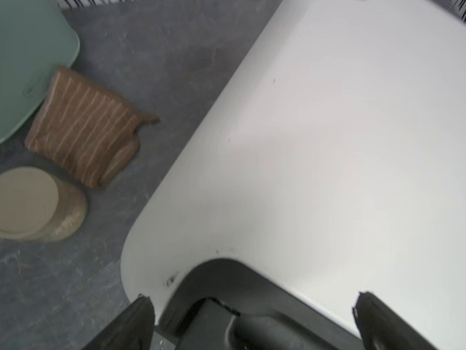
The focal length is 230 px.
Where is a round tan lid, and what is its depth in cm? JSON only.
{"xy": [18, 201], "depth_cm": 26.4}
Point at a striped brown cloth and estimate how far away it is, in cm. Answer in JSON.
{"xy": [85, 128], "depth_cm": 34.3}
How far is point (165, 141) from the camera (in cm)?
38.5
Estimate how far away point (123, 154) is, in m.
0.355
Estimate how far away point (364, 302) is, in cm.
8.9
